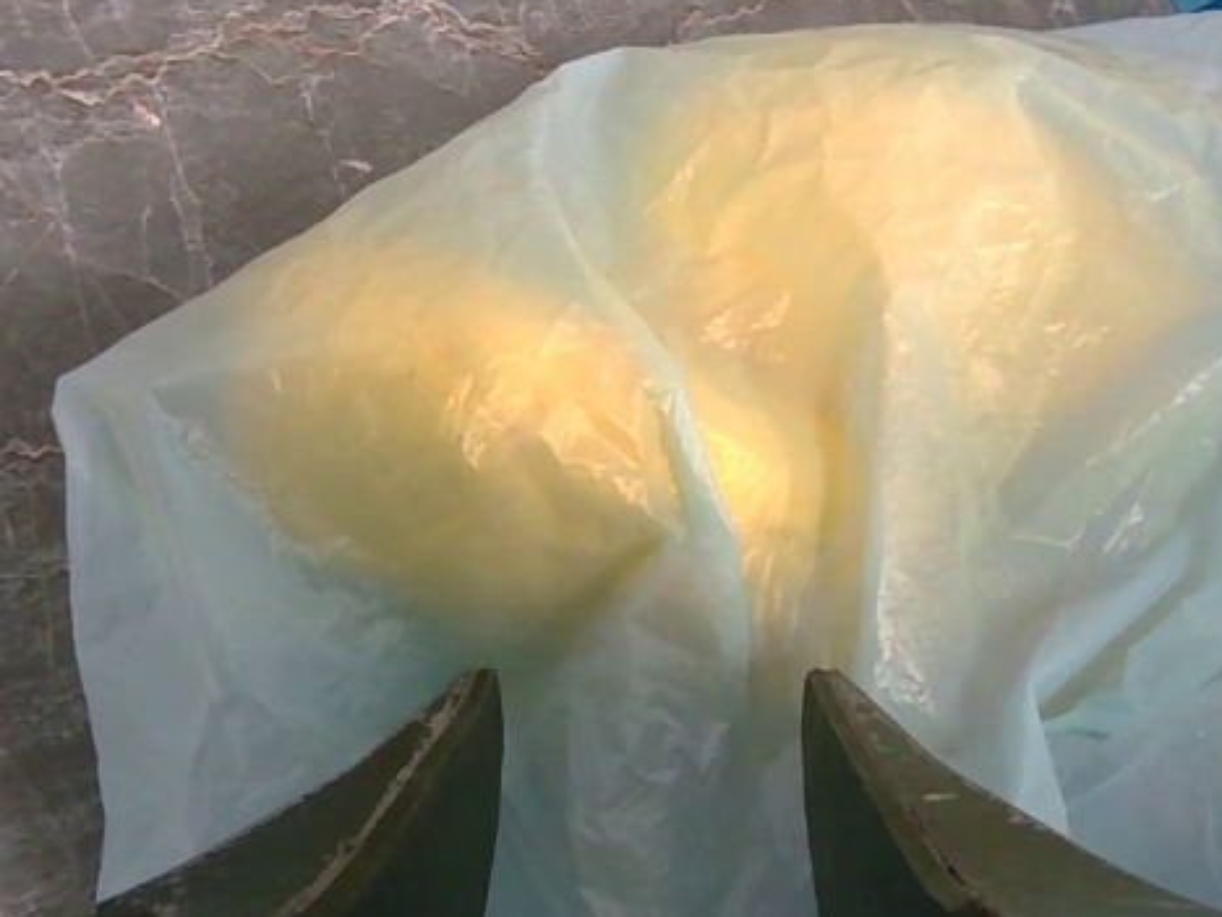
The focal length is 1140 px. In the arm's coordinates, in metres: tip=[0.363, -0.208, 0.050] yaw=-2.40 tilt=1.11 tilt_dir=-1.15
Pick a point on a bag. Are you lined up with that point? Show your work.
Bag: pixel (1035, 374)
Where the gripper would land, going straight down: (651, 700)
Gap right in the image ≈ 0.048 m
Gap up in the image ≈ 0.046 m
Image right, in the arm's axes = (cos(yaw), sin(yaw)) = (cos(-2.40), sin(-2.40)) = (-0.737, -0.675)
Image up, in the arm's axes = (-sin(yaw), cos(yaw)) = (0.675, -0.737)
Move = gap right * image right + gap up * image up = 0.048 * (-0.737, -0.675) + 0.046 * (0.675, -0.737) = (-0.004, -0.066) m
Target = tip + move = (0.363, -0.208) + (-0.004, -0.066) = (0.359, -0.274) m
Length of the move = sqrt((-0.004)^2 + (-0.066)^2) = 0.066 m
Lined up (within 0.02 m)? 0.066 >= 0.02, so no
